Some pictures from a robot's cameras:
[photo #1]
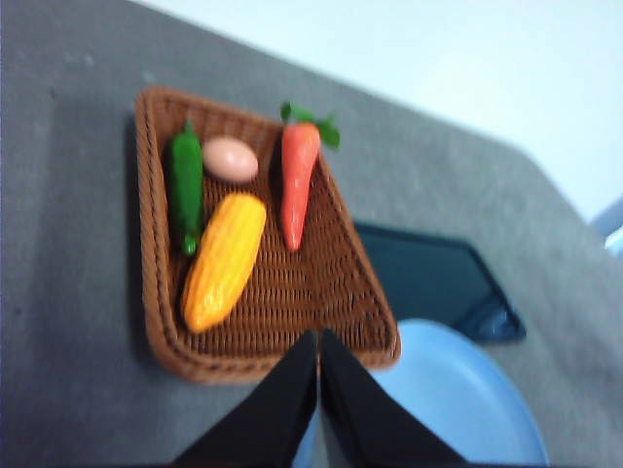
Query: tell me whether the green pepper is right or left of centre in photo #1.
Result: left
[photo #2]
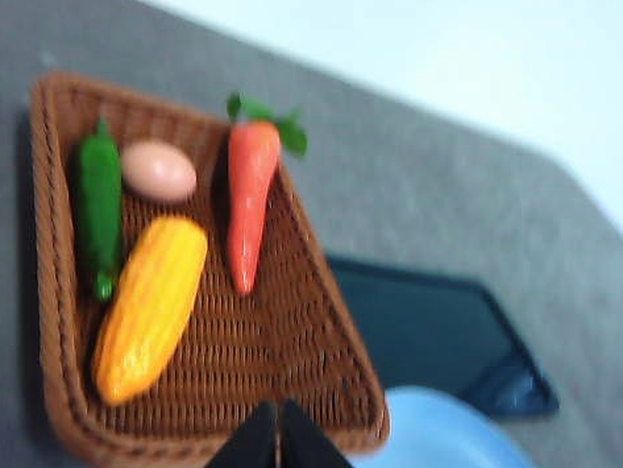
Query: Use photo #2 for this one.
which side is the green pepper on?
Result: left
